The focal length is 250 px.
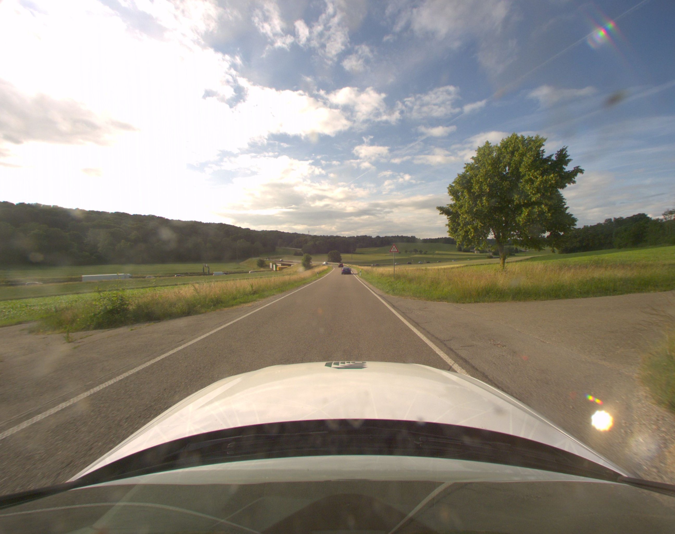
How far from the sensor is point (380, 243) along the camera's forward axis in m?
21.8

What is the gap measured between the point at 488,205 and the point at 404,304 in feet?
39.1

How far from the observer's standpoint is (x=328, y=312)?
8545 millimetres

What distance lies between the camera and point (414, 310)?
28.5 feet

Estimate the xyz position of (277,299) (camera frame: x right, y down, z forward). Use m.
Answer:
(-3.14, 1.65, 12.22)

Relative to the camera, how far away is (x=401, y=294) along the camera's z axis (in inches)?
523

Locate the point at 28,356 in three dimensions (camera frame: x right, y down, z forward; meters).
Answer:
(-7.05, 2.01, 5.67)

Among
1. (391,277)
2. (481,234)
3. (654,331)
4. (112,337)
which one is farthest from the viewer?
(391,277)

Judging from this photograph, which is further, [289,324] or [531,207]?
[531,207]

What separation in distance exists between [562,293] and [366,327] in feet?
27.0

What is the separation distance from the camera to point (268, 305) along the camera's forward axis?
10487 mm

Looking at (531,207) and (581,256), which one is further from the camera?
(581,256)

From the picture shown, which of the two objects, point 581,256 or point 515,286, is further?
point 581,256

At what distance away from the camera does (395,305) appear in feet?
31.9

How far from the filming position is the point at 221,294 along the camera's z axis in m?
11.8

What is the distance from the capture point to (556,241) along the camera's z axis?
16354 mm

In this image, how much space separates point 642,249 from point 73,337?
158 ft

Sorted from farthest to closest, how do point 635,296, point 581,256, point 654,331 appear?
point 581,256 → point 635,296 → point 654,331

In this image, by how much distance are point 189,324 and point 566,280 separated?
46.5ft

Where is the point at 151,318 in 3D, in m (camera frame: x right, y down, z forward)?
(-7.17, 1.98, 9.52)

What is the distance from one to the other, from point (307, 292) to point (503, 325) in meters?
11.0

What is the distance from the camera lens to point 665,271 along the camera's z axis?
10499mm

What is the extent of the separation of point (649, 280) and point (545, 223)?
5788mm
